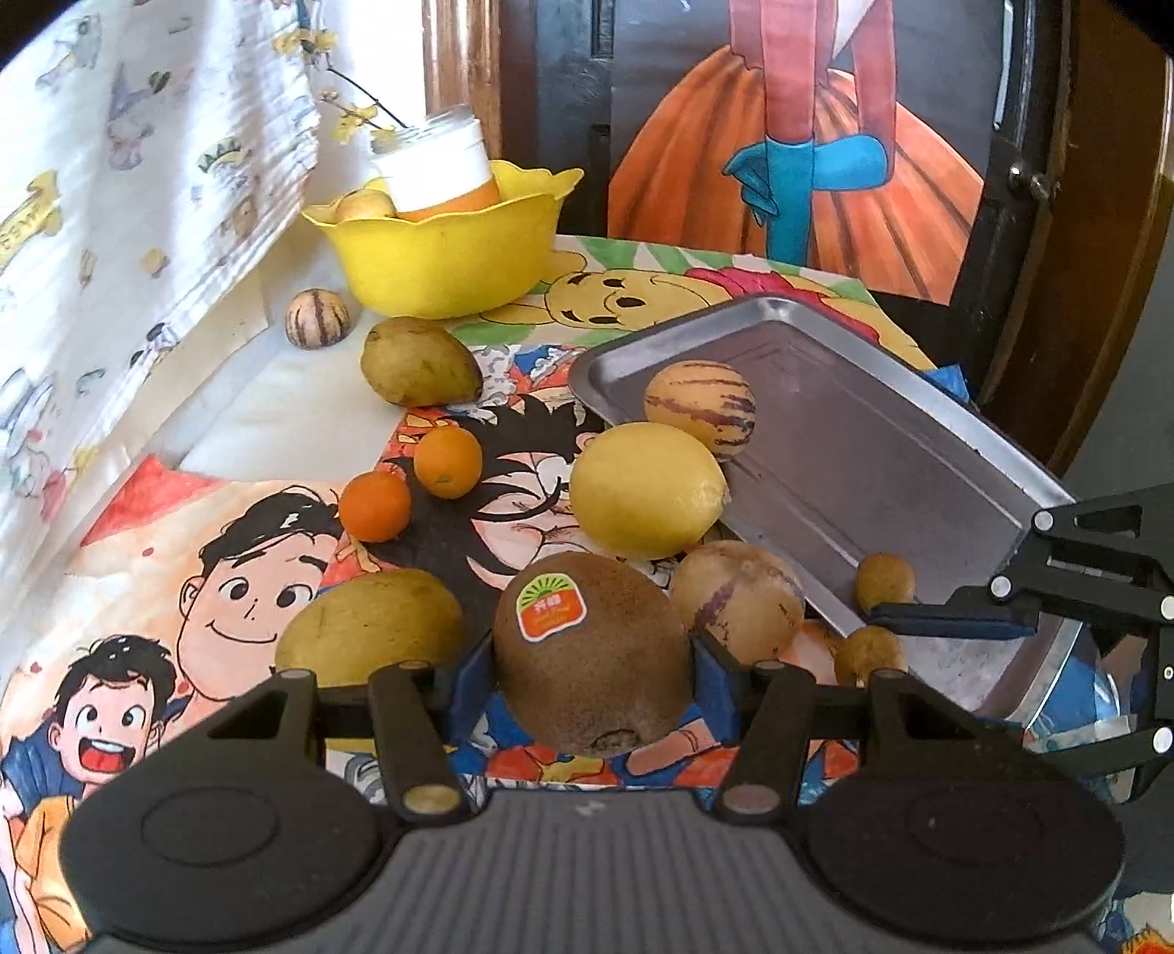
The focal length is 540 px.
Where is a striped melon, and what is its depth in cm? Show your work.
Location: (699, 399)
Edge pixels: (654, 375), (753, 429)
Span in the image = √((753 − 654)² + (429 − 375)²) = 113 px
Physical span ≈ 5.3 cm
Distance from the camera = focal length × physical span / span in the image = 540 × 5.3 / 113 = 25.3 cm
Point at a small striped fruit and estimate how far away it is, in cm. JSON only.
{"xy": [316, 317], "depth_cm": 35.1}
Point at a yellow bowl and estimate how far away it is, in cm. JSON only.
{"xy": [439, 252], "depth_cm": 32.3}
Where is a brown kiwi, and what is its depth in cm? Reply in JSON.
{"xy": [591, 648], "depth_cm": 12.8}
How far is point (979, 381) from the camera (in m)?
0.831
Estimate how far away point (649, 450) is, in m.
0.202
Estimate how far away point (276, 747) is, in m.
0.064
